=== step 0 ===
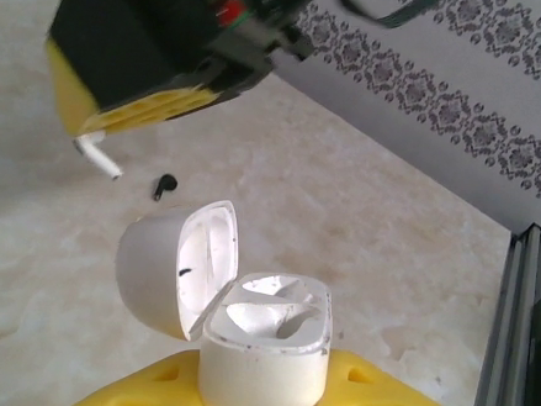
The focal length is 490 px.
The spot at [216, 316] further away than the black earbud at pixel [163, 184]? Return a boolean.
False
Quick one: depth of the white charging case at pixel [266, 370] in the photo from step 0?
6.8 cm.
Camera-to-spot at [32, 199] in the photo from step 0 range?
35.5 cm.
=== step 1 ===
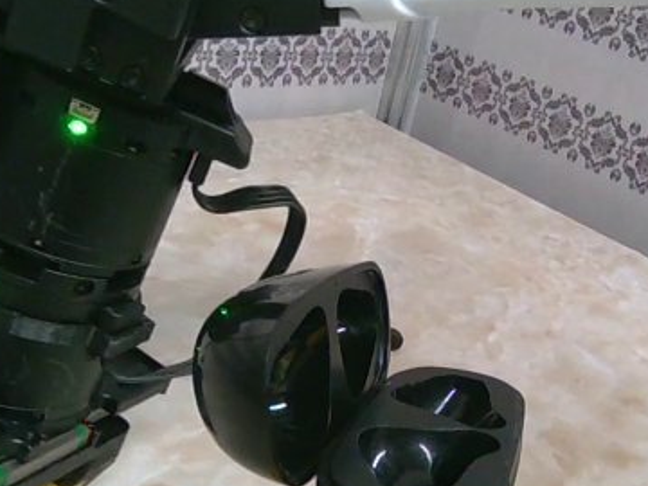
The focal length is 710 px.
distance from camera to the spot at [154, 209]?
21.0 cm.
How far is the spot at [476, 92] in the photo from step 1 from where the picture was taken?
92.4 cm.
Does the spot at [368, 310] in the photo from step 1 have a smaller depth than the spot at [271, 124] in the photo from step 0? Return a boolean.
True
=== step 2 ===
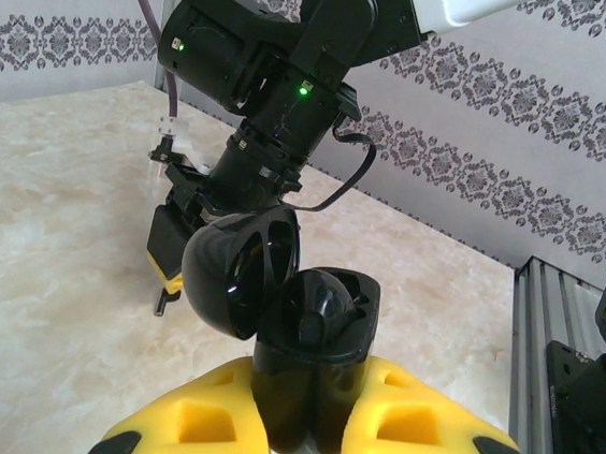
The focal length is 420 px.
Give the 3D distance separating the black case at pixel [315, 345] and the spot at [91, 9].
73.2 cm.
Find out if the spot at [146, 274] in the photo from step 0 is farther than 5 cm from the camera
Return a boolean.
True
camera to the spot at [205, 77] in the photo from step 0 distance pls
18.0 cm.
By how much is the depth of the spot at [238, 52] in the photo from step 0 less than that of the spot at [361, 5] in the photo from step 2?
6.4 cm.
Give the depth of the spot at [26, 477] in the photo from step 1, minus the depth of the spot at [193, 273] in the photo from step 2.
14.9 cm.
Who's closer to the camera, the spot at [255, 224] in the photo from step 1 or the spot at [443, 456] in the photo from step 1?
The spot at [443, 456] in the photo from step 1.
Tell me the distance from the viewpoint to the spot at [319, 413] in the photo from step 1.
8.0 cm.
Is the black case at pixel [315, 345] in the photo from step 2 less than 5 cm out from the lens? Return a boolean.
False
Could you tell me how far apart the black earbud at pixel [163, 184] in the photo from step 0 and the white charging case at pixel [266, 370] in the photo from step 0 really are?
36.8 cm.
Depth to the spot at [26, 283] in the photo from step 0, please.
29.9 cm.
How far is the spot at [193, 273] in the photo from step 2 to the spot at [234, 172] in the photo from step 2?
23.6 cm.
